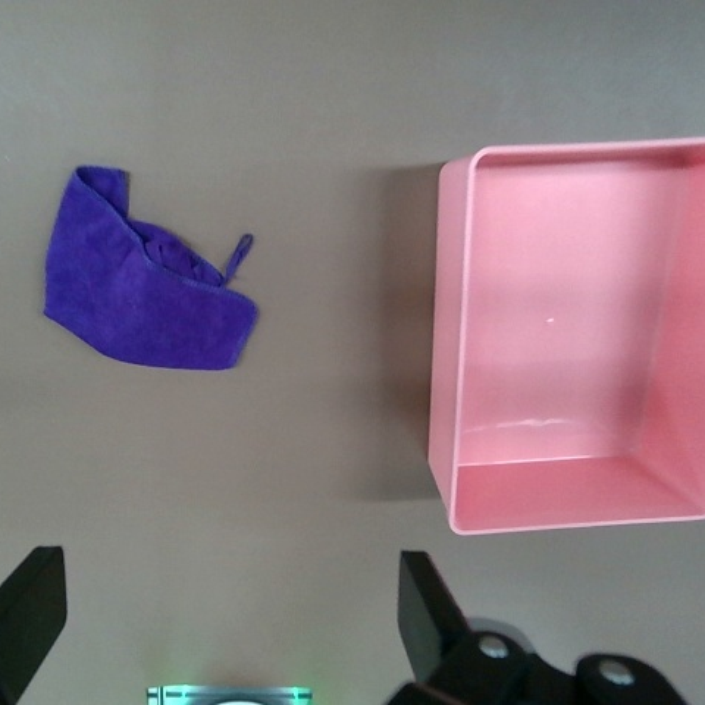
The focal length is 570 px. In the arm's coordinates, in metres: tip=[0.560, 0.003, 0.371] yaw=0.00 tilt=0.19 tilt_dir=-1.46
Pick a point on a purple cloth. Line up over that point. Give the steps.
Purple cloth: at (129, 290)
Going straight down, the gripper lands at: (250, 298)
Offset right in the image ≈ -0.103 m
Offset up in the image ≈ 0.014 m
Image right, in the arm's axes = (cos(yaw), sin(yaw)) = (cos(0.00), sin(0.00)) = (1.000, 0.000)
Image up, in the arm's axes = (-sin(yaw), cos(yaw)) = (0.000, 1.000)
Move = offset right × image right + offset up × image up = -0.103 × (1.000, 0.000) + 0.014 × (0.000, 1.000) = (-0.103, 0.014) m
New position = tip + move = (0.560, 0.003) + (-0.103, 0.014) = (0.457, 0.017) m
Length of the move = √((-0.103)² + 0.014²) = 0.104 m
Lined up already (within 0.02 m)? 0.104 ≥ 0.02, so no
